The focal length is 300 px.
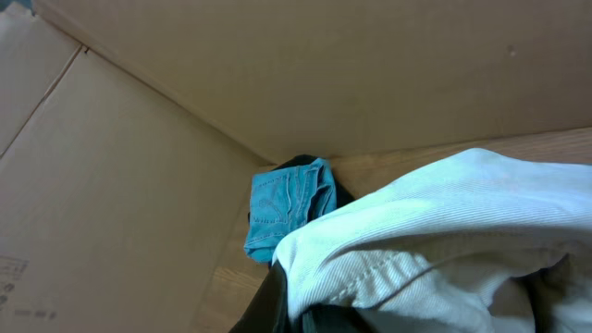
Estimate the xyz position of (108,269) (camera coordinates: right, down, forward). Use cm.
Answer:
(-47.6, 27.0, 76.8)

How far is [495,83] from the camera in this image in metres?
0.487

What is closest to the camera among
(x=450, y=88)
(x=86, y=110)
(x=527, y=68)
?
(x=527, y=68)

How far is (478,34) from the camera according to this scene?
428 mm

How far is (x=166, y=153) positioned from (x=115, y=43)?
309 mm

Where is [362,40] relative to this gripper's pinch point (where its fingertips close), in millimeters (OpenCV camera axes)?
(115, -243, 403)

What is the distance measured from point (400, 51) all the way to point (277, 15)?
0.703ft

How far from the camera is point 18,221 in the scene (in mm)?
653

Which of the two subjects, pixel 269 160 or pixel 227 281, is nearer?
pixel 227 281

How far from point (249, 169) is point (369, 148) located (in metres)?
0.464

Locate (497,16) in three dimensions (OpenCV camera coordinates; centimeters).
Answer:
(27.4, -20.0, 39.9)

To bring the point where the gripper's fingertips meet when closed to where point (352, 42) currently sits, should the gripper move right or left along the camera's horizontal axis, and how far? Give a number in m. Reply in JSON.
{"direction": "right", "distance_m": 0.101}

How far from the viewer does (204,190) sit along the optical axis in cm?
95.6

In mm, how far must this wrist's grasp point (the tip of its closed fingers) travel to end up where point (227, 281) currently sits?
905

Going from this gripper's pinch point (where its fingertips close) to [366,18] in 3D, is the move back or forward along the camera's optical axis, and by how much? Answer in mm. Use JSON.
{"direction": "forward", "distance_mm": 367}

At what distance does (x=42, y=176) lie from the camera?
26.83 inches

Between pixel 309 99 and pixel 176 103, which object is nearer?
pixel 309 99

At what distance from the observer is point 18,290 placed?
0.649 metres

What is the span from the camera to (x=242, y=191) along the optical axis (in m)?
1.051

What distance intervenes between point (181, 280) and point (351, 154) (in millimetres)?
631

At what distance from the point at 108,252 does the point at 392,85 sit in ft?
2.591

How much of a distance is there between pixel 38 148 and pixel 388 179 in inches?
31.95

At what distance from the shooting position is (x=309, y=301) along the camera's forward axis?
0.065 metres

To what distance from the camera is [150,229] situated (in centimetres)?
84.2

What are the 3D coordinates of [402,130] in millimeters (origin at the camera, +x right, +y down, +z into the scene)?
(243, -76, 665)

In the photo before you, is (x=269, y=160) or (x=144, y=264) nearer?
(x=144, y=264)

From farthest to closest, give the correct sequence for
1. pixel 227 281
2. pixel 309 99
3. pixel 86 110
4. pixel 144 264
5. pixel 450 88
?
pixel 227 281, pixel 144 264, pixel 86 110, pixel 309 99, pixel 450 88
